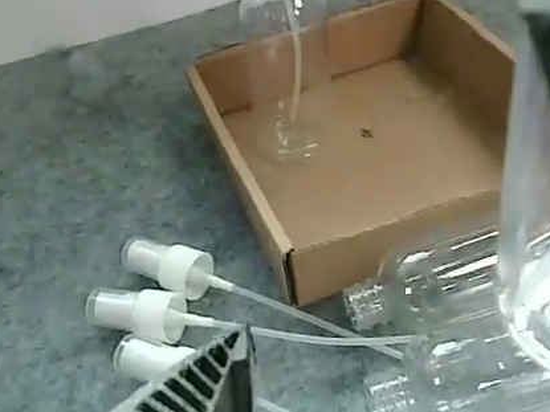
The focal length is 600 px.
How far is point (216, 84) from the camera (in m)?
0.343
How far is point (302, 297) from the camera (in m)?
0.267
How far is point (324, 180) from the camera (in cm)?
32.0
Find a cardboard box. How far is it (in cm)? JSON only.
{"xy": [407, 163], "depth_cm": 32.1}
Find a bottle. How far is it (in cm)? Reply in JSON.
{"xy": [284, 15], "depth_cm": 27.3}
